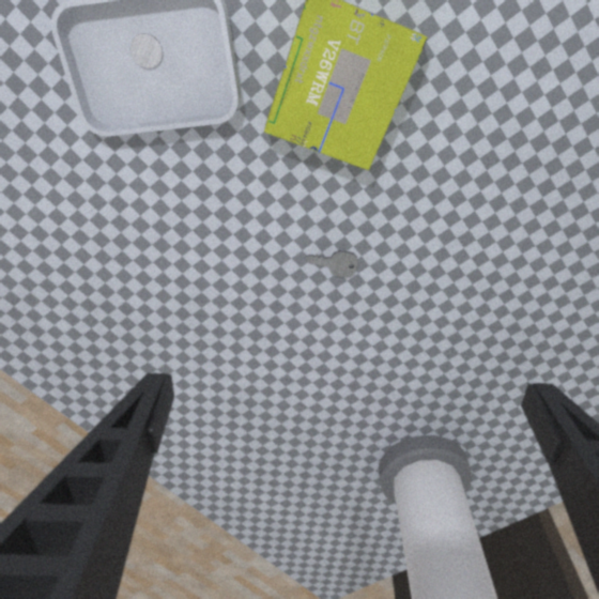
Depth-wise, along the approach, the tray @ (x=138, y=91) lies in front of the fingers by 11.4 in.
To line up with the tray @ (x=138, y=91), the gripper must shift left.
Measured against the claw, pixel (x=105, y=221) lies left.
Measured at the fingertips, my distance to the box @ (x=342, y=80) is 10.6 in.
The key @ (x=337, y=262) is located 12.5 in from the end effector's fingertips.
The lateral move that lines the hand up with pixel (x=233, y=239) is 2.6 in left.
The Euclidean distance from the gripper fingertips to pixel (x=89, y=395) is 17.6 in.
